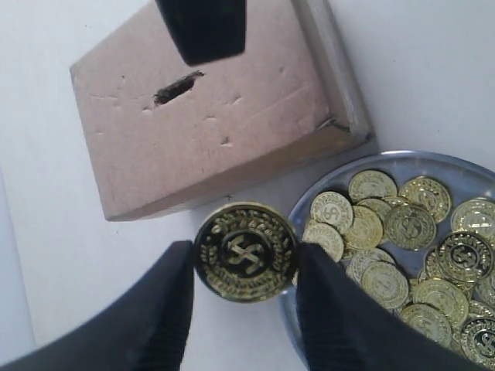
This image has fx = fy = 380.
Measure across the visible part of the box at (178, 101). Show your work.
True span ~ 20.6 cm
Opposite edges: (84, 134), (340, 46)
Span in pixels = sqrt((340 - 84)**2 + (134 - 46)**2) = 271 px
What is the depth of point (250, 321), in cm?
34.8
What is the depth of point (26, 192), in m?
0.542
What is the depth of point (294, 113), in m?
0.209
